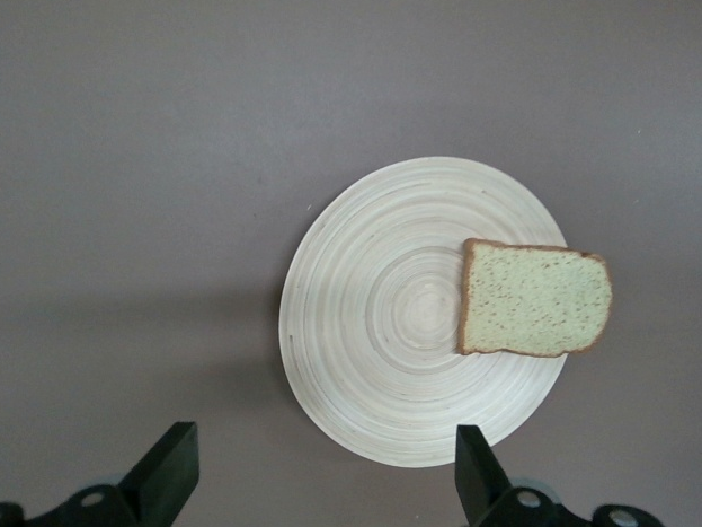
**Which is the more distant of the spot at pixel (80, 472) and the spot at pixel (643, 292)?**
The spot at pixel (643, 292), by depth.

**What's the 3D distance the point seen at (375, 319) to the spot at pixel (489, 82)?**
About 25.9 cm.

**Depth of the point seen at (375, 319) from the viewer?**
The camera is 42.6 cm from the point seen at (375, 319).

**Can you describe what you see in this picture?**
A slice of bread rests partly over the edge of a round, pale plate with a ringed pattern on a plain grey surface, with my two dark gripper fingers at the bottom of the view.

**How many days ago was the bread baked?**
I can't tell from the photo when the bread was baked.

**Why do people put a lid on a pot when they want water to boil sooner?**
A lid keeps heat and steam from escaping, so the water heats up faster.

